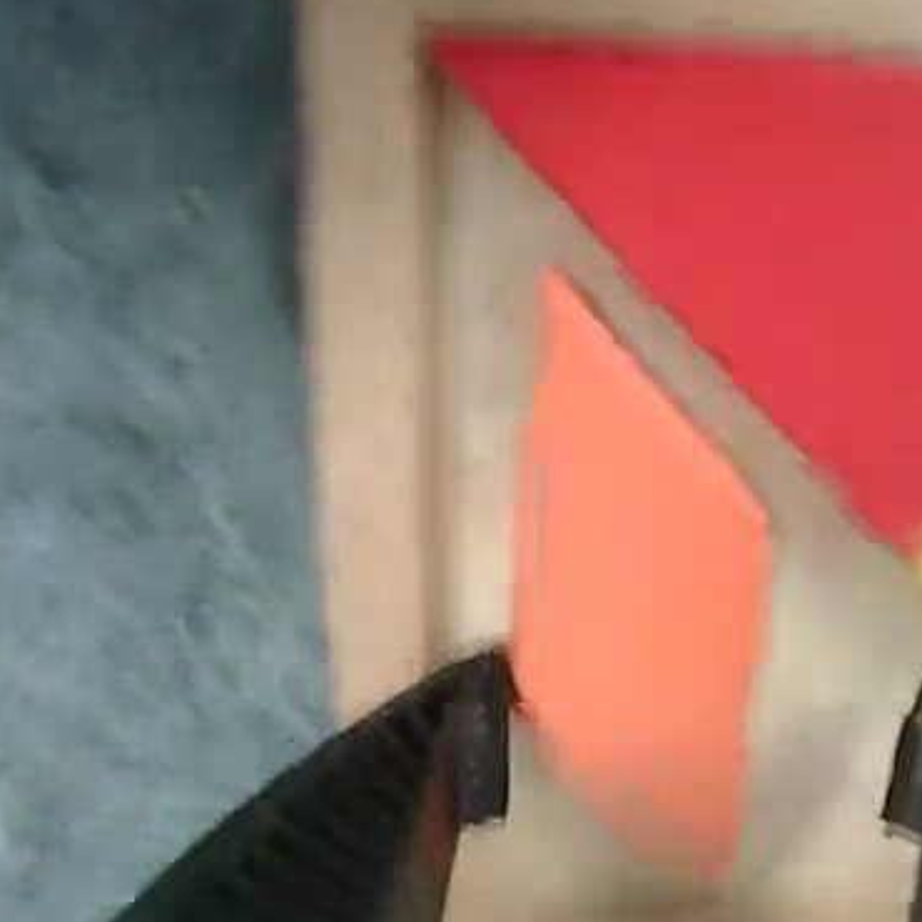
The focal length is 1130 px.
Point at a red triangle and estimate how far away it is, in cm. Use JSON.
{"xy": [913, 252], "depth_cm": 11.0}
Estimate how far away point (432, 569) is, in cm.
11.9
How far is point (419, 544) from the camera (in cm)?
11.6
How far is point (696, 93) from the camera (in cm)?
10.2
